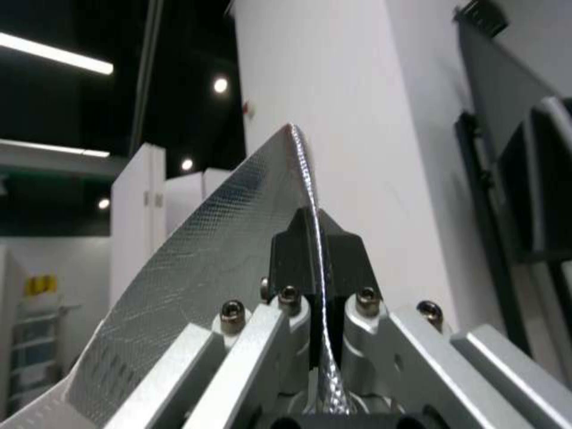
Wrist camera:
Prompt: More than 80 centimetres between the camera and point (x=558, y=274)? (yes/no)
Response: Yes.

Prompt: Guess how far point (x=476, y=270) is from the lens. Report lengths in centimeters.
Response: From the lens, point (x=476, y=270) is about 93.8 centimetres away.

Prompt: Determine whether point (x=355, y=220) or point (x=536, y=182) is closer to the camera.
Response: Comparing point (x=355, y=220) and point (x=536, y=182), the smaller distance from the camera belongs to point (x=536, y=182).

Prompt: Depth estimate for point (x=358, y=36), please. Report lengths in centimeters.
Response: The image puts point (x=358, y=36) at a depth of 121.0 centimetres.

